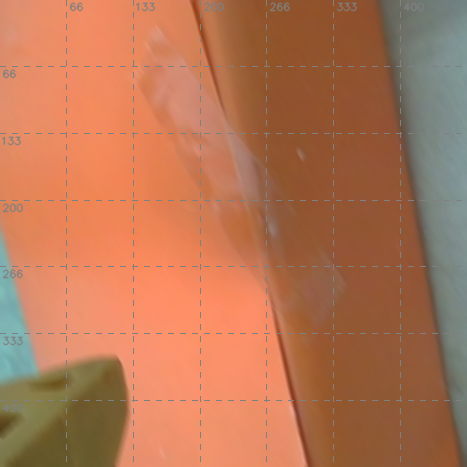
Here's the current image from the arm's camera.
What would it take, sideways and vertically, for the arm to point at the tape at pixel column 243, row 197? 15 millimetres left / 20 millimetres up.
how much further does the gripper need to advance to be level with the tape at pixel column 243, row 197 33 millimetres.
